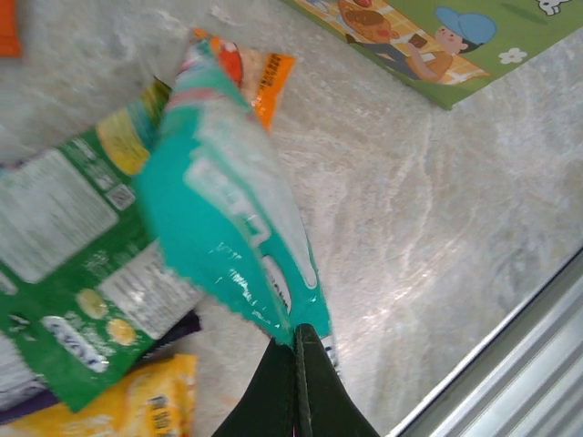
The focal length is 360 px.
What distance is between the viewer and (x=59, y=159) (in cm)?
20.2

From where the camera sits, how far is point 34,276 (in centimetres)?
19.2

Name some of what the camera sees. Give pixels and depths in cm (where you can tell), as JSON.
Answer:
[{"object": "teal snack packet", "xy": [219, 201]}, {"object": "green packet", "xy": [74, 264], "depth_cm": 19.7}]

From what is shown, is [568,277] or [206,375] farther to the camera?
[568,277]

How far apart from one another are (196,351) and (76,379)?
75 mm

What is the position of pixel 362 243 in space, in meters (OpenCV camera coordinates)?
(0.054, 0.018, 0.271)

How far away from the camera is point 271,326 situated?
0.08 meters

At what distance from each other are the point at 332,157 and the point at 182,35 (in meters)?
0.14

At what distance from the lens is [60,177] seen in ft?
0.66

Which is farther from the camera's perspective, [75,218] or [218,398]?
[218,398]

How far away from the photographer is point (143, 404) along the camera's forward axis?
0.725 ft

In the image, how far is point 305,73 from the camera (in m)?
0.27

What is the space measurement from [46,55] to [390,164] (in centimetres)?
26.0

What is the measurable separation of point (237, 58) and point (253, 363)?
21.4 cm

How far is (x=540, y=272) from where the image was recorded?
0.29m

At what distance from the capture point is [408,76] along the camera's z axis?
10.41 inches

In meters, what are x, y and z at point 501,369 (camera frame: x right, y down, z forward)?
(0.168, 0.118, 0.281)
